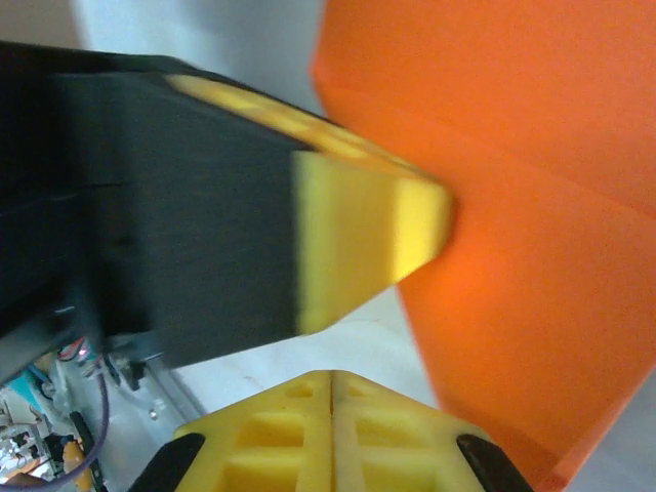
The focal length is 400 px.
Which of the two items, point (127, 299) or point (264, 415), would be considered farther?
point (127, 299)

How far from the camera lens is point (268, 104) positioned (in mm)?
98

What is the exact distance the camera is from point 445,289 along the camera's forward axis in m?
0.10

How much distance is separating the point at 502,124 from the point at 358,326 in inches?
2.91

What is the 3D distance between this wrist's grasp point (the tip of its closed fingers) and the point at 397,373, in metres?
0.04

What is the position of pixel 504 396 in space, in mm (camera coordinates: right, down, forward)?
(43, 36, 95)

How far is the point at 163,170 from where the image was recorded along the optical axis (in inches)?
2.70

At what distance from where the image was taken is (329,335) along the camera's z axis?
141 millimetres

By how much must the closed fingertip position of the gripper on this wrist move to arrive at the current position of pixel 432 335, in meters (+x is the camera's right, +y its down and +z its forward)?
(0.027, -0.010, 0.013)

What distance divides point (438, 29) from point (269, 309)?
2.68 inches

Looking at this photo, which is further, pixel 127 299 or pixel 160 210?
pixel 127 299

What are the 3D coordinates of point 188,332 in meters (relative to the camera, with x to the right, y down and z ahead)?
(-0.027, 0.017, 0.080)

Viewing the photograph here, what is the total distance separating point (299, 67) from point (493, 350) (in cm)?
9.3

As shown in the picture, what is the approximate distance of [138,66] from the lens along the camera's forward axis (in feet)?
0.29

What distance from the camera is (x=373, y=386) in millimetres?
82

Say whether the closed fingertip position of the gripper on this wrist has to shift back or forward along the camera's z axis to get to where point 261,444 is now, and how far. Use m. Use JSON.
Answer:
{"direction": "back", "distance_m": 0.021}

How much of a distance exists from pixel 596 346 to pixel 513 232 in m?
0.03

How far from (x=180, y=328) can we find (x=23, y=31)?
381 millimetres

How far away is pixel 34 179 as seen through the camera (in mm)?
73

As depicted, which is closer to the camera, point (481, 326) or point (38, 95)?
point (38, 95)

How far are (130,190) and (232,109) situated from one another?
0.076 ft

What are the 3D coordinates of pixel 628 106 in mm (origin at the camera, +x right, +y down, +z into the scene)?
(50, -23, 66)

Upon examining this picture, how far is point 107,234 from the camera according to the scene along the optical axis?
0.08 metres

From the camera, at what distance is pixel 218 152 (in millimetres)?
66

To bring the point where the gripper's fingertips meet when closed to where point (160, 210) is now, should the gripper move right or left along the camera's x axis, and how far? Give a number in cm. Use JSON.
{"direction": "left", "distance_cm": 3.1}
